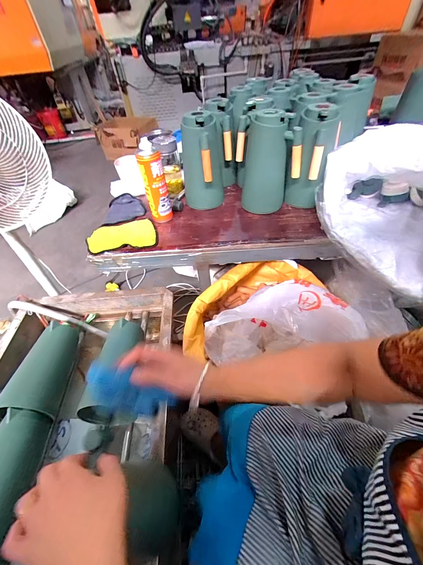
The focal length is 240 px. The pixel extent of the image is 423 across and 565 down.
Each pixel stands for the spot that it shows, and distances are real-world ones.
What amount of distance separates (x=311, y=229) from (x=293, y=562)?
67.7 centimetres

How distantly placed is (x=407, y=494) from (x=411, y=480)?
1.1 centimetres

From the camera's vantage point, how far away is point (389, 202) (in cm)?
73.1

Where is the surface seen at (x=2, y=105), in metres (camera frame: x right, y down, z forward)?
(-0.536, -0.451, 0.613)

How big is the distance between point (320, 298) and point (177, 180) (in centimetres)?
65.9

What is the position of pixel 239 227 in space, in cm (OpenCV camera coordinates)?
(8.2, -16.4, 71.5)

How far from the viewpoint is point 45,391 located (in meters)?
0.578

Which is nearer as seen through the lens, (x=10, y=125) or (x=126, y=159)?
(x=10, y=125)

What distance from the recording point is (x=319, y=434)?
411 mm

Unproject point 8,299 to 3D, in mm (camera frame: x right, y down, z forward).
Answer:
(-1487, 123, 1750)

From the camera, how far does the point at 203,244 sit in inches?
26.50

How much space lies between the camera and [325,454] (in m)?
0.385

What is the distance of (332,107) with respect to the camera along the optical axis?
0.624 m

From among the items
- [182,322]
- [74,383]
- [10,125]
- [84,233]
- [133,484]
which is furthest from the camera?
[84,233]

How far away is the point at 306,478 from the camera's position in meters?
0.368

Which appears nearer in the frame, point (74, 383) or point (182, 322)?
point (74, 383)

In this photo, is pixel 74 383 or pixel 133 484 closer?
pixel 133 484

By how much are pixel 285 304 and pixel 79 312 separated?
0.682 m

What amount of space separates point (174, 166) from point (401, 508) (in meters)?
0.918

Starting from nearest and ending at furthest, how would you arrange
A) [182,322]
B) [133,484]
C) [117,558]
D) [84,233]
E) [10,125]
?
[117,558] → [133,484] → [10,125] → [182,322] → [84,233]

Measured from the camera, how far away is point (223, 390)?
348 millimetres

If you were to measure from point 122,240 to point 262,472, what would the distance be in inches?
25.69

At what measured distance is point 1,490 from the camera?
47.1 cm
